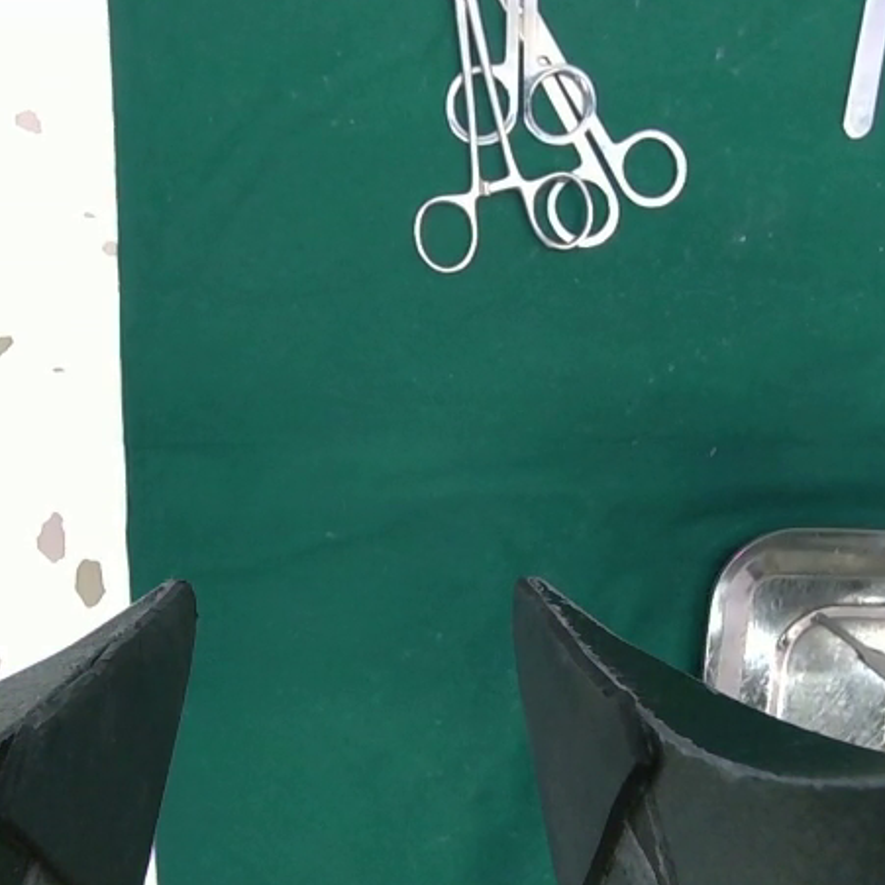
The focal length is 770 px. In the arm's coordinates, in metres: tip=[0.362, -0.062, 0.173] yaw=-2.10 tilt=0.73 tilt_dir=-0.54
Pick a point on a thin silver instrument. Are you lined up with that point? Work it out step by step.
Thin silver instrument: pixel (866, 63)
Where the gripper would land if it went straight down: (368, 483)
Gap right in the image ≈ 0.189 m
Gap up in the image ≈ 0.162 m
Image right, in the arm's axes = (cos(yaw), sin(yaw)) = (cos(-2.10), sin(-2.10)) = (-0.505, -0.863)
Image up, in the arm's axes = (-sin(yaw), cos(yaw)) = (0.863, -0.505)
Move = gap right * image right + gap up * image up = 0.189 * (-0.505, -0.863) + 0.162 * (0.863, -0.505) = (0.044, -0.245) m
Goal = tip + move = (0.362, -0.062) + (0.044, -0.245) = (0.406, -0.307) m
Length of the move = sqrt(0.044^2 + (-0.245)^2) = 0.249 m
Lined up (within 0.02 m)? 0.249 >= 0.02, so no
